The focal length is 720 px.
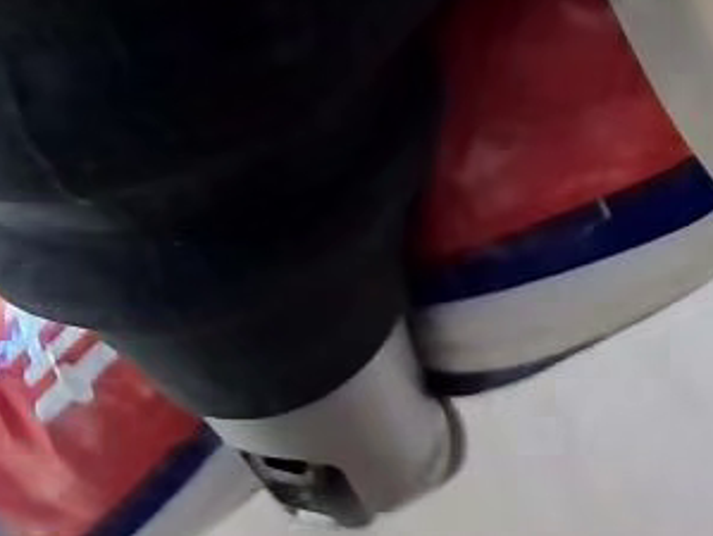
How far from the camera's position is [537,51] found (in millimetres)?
67

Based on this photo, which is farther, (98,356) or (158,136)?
(98,356)

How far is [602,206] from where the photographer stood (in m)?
0.071

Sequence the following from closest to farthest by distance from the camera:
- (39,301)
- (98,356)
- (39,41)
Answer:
(39,41) < (39,301) < (98,356)

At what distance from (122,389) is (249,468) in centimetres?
1.9

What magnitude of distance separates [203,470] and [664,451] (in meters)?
0.684

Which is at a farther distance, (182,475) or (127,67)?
(182,475)

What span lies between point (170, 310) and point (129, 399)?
1.42 inches

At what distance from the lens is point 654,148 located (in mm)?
67

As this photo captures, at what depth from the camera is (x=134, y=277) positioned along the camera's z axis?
69 millimetres

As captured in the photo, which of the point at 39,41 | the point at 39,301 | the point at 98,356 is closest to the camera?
the point at 39,41

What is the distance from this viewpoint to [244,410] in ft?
0.274

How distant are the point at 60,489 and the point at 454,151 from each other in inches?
2.91

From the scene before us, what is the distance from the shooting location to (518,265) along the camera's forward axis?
7.6 cm

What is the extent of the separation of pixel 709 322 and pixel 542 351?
0.543m

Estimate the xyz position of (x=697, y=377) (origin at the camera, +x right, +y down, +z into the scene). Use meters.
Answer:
(0.296, 0.097, 0.598)

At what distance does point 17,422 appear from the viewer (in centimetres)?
10.9

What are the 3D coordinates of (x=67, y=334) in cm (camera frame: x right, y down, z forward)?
(-3.5, 0.8, 10.0)

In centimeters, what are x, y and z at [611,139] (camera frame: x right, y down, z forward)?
(2.5, -1.3, 6.8)

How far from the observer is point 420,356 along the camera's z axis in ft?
0.290

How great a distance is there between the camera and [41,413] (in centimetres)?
10.8

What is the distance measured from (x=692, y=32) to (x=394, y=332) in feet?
0.145

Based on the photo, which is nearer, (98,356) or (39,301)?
(39,301)
